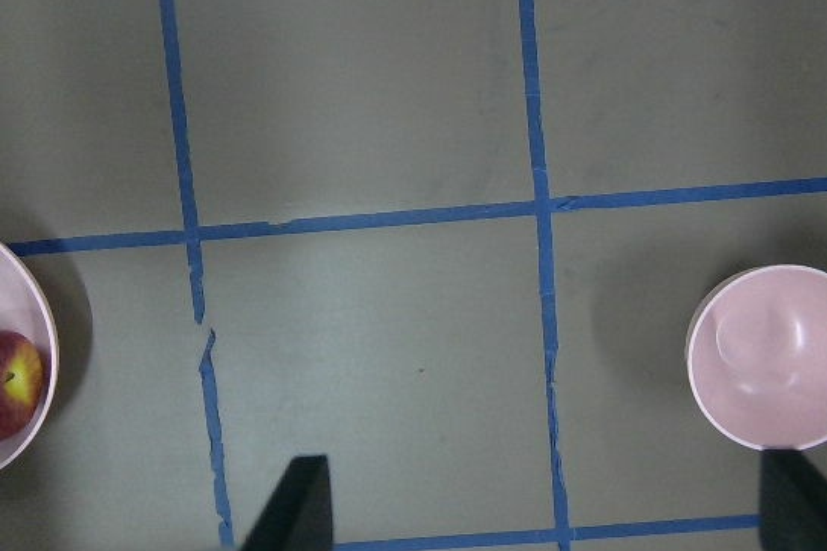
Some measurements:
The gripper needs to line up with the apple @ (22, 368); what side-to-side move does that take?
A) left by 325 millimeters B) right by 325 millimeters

A) left by 325 millimeters

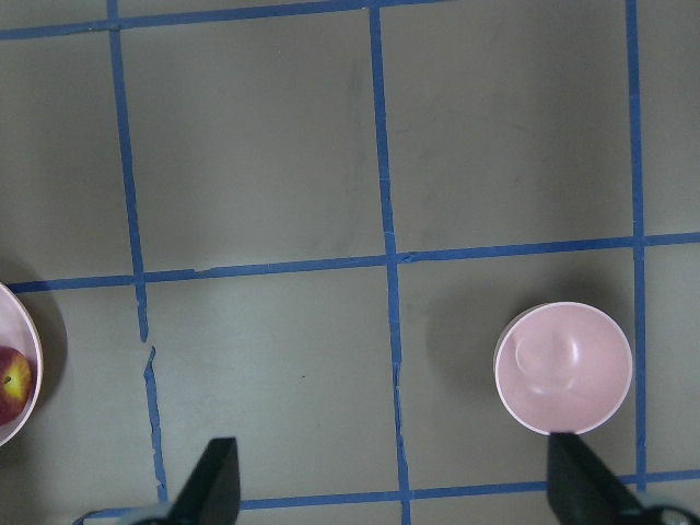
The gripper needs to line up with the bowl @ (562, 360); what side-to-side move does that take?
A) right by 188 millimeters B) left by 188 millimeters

A) right by 188 millimeters

